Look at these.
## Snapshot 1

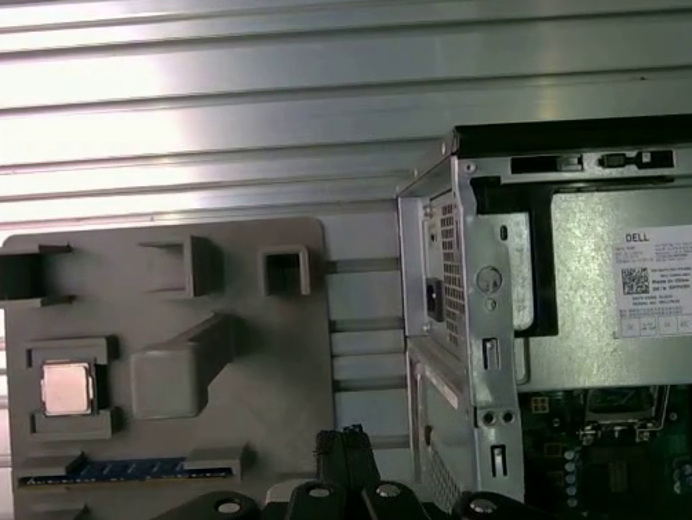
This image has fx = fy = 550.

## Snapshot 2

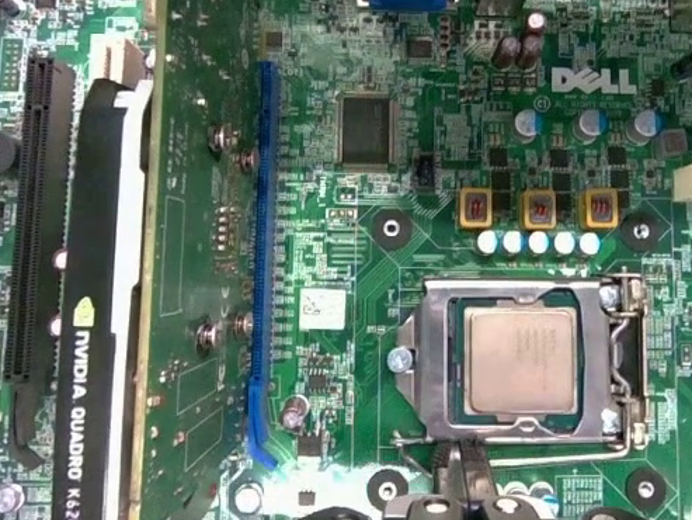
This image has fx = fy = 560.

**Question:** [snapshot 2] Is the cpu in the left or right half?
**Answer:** Right

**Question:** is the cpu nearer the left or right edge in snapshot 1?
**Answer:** Left

